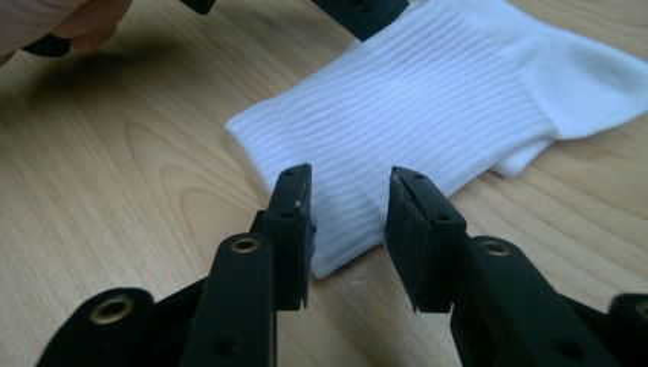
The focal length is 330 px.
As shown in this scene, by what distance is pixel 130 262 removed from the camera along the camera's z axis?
0.365 ft

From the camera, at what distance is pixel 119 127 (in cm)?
14.0

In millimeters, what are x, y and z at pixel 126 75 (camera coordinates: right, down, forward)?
(-93, -51, 156)

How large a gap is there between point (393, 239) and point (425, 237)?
0.067 feet

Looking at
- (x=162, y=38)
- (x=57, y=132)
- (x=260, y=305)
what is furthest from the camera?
(x=162, y=38)

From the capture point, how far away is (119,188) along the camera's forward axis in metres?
0.125

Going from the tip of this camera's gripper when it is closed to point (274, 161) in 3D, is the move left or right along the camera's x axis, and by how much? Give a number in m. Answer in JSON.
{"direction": "left", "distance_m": 0.025}

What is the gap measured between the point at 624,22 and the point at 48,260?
276 millimetres

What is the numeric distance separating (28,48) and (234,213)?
108 mm

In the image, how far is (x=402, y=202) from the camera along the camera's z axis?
0.083m

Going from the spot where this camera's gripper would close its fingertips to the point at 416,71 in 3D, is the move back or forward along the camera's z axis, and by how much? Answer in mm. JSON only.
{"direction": "forward", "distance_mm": 22}

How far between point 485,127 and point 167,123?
0.127 meters

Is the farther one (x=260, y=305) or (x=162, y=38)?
(x=162, y=38)

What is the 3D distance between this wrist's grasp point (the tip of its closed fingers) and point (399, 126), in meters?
0.037

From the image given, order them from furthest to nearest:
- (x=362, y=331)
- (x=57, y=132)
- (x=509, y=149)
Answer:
(x=57, y=132), (x=509, y=149), (x=362, y=331)

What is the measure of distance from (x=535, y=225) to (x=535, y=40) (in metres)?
0.070

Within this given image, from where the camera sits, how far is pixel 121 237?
0.115 meters

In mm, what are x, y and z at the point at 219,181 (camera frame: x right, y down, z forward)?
(-39, -1, 126)

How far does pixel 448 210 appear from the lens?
0.236ft

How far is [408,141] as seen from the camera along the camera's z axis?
0.113 metres

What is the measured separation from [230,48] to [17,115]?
0.097m

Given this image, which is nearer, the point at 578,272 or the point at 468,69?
the point at 578,272

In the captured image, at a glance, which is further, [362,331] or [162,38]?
[162,38]

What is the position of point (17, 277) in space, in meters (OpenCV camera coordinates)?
(-0.101, 0.031, 0.109)

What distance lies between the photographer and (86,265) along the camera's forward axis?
0.111 m

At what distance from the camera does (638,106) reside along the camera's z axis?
0.121m

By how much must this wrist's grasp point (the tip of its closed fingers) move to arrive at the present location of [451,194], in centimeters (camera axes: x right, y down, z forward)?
(3.8, -0.2, 0.8)
